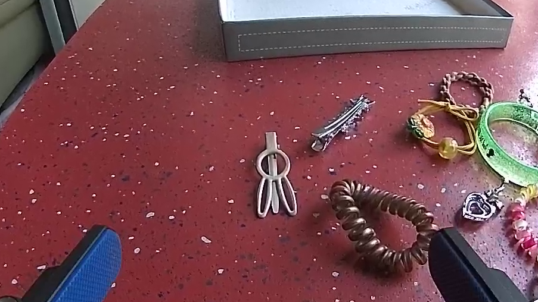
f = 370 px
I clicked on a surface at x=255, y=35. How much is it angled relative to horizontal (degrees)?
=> 87
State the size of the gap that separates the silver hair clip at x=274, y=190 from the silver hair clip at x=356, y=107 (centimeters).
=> 1.6
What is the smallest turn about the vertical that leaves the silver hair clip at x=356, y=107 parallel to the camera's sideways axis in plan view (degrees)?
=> 49
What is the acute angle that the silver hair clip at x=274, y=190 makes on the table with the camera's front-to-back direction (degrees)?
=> 1
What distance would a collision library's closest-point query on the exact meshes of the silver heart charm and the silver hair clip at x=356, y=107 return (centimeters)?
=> 8.6
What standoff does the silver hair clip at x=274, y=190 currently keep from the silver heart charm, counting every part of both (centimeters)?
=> 9.1
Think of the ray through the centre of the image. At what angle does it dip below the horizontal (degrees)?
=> 45
